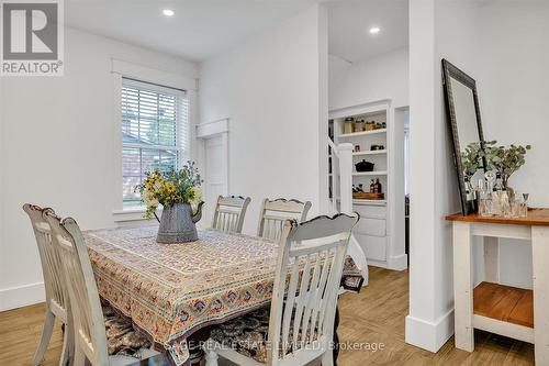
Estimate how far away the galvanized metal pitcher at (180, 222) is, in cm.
208.8
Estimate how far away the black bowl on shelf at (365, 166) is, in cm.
469.9
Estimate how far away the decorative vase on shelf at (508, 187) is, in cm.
241.2
